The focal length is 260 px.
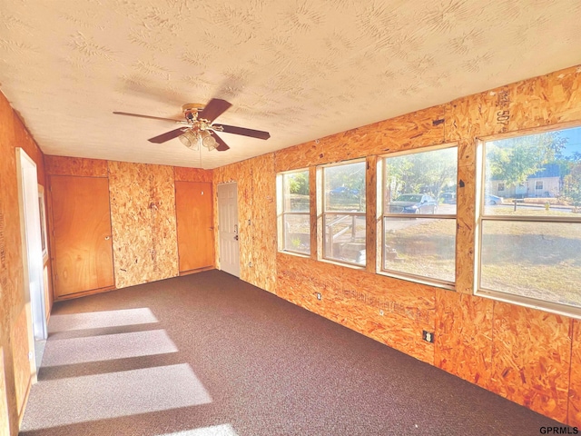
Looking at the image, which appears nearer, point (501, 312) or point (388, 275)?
point (501, 312)

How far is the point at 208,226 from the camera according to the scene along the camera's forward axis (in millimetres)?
6328

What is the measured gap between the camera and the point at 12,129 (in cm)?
226

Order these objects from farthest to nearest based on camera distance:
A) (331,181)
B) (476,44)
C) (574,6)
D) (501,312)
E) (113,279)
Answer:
(113,279), (331,181), (501,312), (476,44), (574,6)

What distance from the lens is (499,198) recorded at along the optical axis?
7.06ft

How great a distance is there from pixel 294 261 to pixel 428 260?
6.58ft

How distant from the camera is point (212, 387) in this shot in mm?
2250

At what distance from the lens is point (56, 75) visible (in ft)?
5.70

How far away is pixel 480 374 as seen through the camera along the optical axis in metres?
2.21

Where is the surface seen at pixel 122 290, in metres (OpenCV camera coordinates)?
(-3.27, 1.40, 4.96)

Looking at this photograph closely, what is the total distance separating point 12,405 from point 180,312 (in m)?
2.19

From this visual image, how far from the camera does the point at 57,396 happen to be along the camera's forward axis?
2170 millimetres

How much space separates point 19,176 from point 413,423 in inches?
151

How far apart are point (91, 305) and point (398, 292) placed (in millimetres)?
4747

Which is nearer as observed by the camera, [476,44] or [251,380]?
[476,44]

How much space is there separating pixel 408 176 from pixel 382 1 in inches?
74.7

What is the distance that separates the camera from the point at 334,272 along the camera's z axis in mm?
3447

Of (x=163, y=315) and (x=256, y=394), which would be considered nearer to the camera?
(x=256, y=394)

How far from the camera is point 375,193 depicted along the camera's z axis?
2.94m

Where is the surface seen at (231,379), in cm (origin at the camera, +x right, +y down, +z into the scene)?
(-54, 148, 235)

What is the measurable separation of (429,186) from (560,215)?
0.97m

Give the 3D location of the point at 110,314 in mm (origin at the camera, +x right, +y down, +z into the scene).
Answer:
(-2729, 1464, 3869)

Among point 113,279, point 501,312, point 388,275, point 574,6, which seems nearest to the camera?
point 574,6
